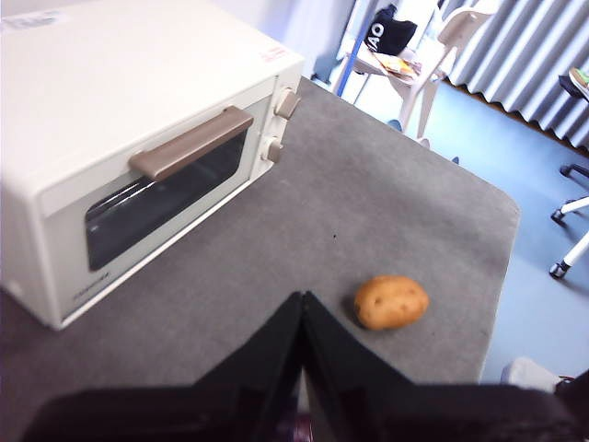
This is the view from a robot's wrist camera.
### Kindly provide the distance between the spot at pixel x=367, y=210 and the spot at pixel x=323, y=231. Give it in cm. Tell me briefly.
It comes to 10.2 cm.

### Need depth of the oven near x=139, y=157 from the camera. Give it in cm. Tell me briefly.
I'd estimate 33.2 cm.

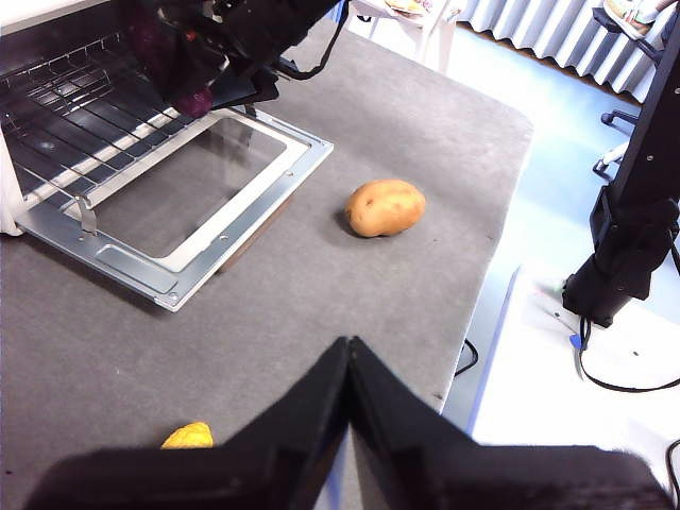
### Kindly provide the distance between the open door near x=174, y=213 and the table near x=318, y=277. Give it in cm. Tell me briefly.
It comes to 16.5 cm.

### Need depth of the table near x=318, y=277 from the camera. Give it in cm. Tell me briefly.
I'd estimate 49.6 cm.

